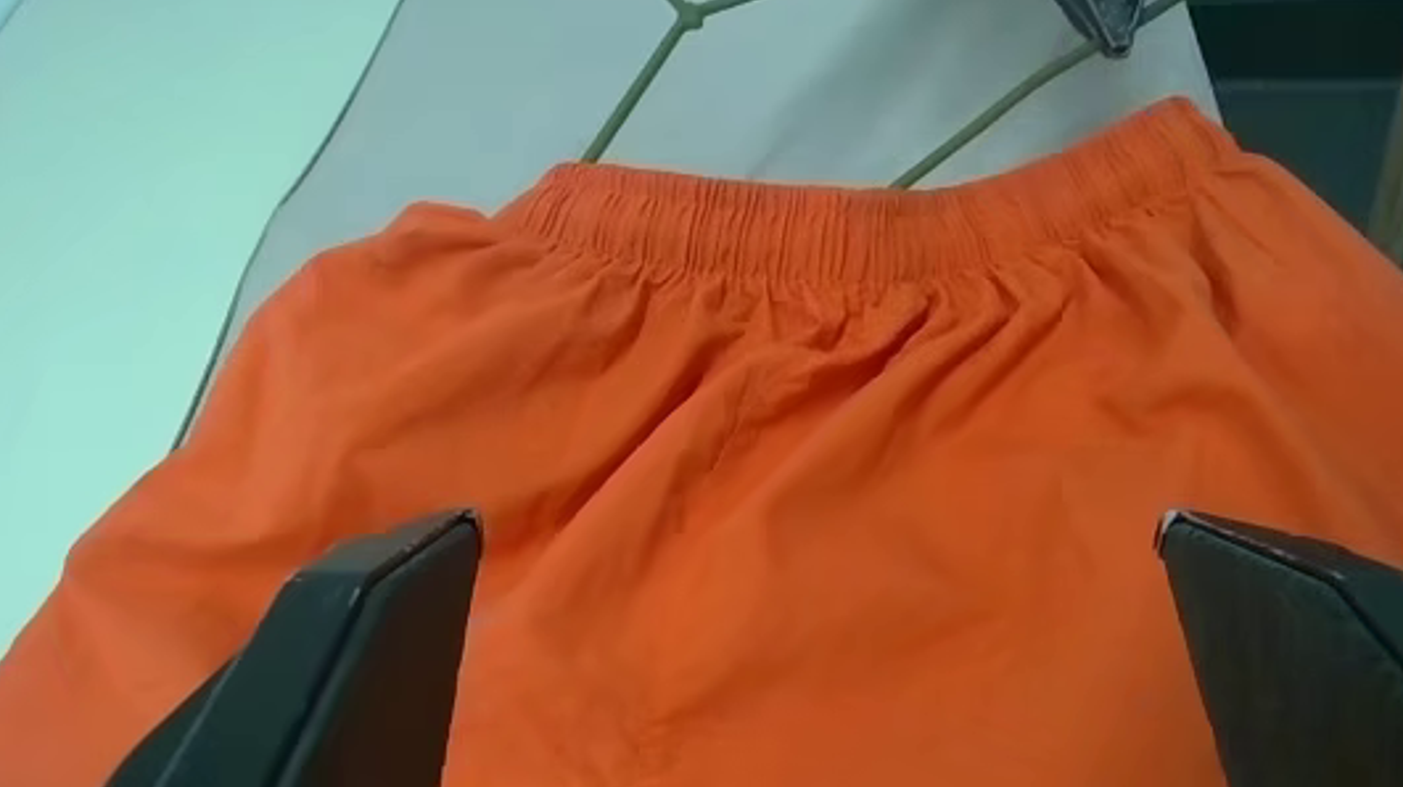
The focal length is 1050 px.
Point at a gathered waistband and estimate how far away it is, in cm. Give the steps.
Location: (661, 220)
Opposite edges: (553, 240), (1207, 169)
Apparent size = √((1207 − 553)² + (240 − 169)²) = 658 px
Actual size ≈ 18.9 cm
Distance = focal length × actual size / apparent size = 1050 × 18.9 / 658 = 30.2 cm
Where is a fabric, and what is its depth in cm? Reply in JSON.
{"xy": [833, 767], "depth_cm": 23.1}
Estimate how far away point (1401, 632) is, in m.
0.074
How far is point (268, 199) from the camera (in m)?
0.498
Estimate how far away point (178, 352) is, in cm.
44.7
